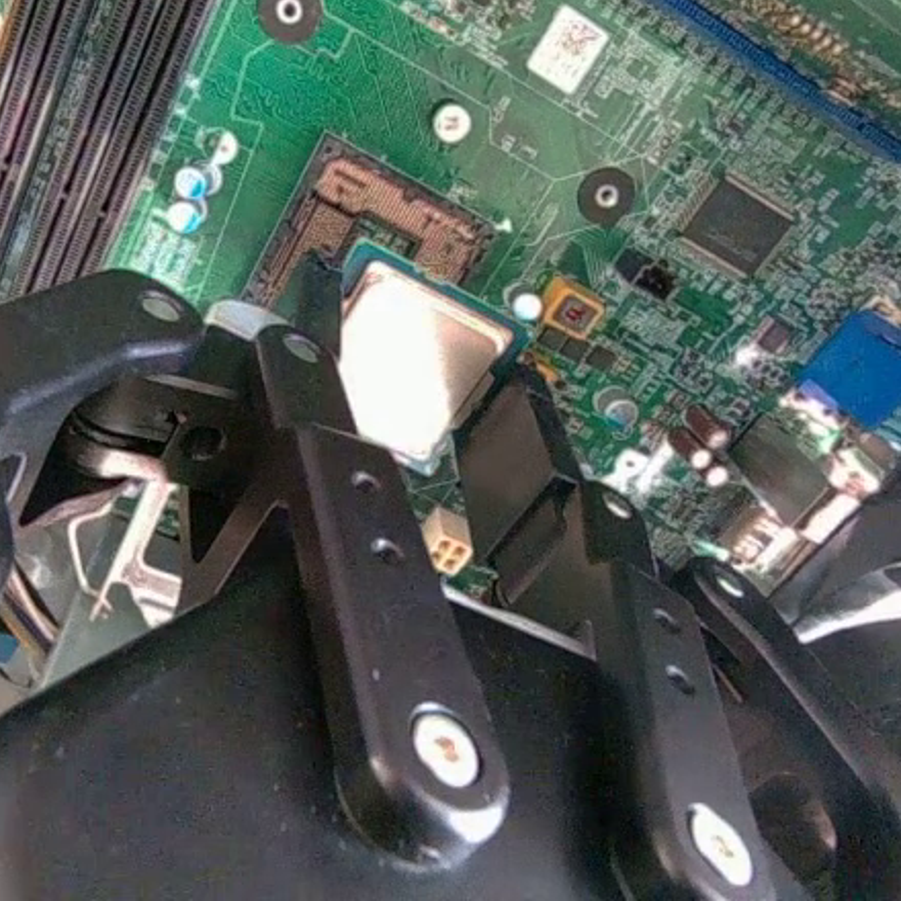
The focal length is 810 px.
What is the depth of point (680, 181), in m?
0.173
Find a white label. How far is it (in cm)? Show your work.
Pixel: (572, 41)
Edges: (542, 35), (593, 65)
Apparent size = sqrt((593 - 542)**2 + (65 - 35)**2) = 59 px
Real size ~ 1.2 cm
Distance from the camera = focal length * real size / apparent size = 810 * 1.2 / 59 = 16.5 cm
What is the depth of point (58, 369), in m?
0.087
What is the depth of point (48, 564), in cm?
22.6
